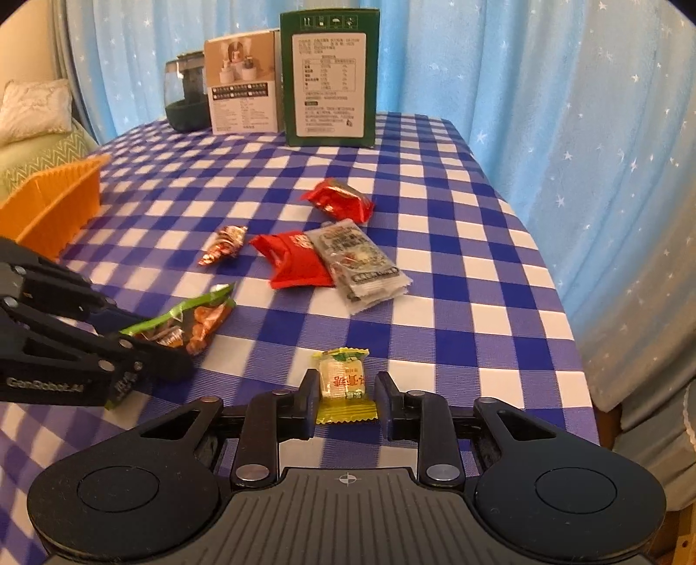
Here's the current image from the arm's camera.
> I want to know how far the spot at pixel (423, 29) is from the camera. Measure in centimetres. Number only.
46.7
> whether the beige box @ (242, 83) is farther from the viewer than the small red-gold candy @ (224, 246)
yes
> Estimate the distance between the camera and the yellow candy @ (344, 378). Measure in centimetres. Number only.
14.5
> Of the grey-green sachet @ (357, 261) and the green box @ (329, 78), which is a longer way from the camera?
green box
> How far apart, point to point, are the beige box @ (242, 83) and the green box @ (329, 78)? Measure in centimetres. Number only.
18.2
